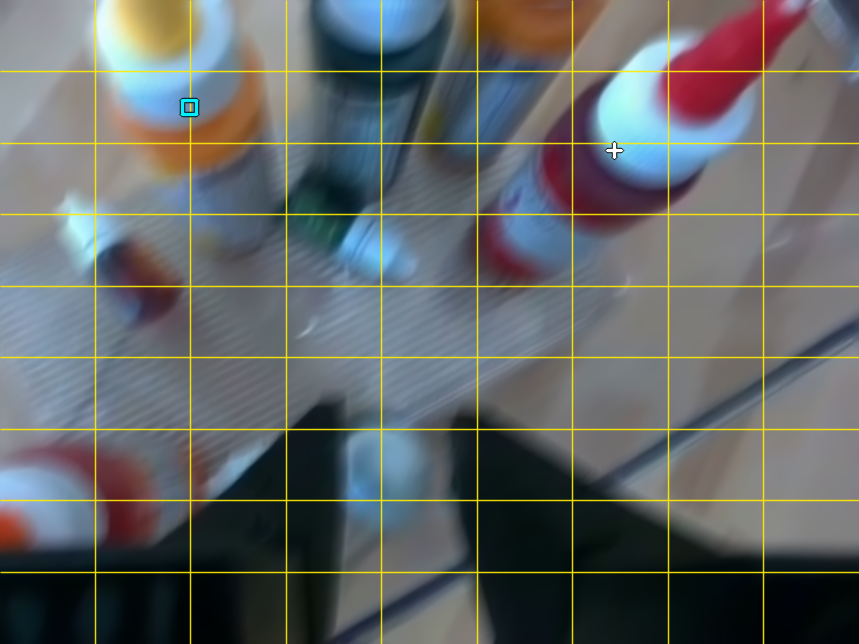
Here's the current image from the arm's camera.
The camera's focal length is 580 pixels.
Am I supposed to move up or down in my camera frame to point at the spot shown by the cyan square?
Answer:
up
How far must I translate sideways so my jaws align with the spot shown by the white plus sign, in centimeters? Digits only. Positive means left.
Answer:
-5
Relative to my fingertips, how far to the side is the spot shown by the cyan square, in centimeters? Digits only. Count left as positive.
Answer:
4
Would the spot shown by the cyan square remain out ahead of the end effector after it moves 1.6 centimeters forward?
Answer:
Yep
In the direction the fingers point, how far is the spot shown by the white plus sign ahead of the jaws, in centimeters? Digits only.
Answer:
4
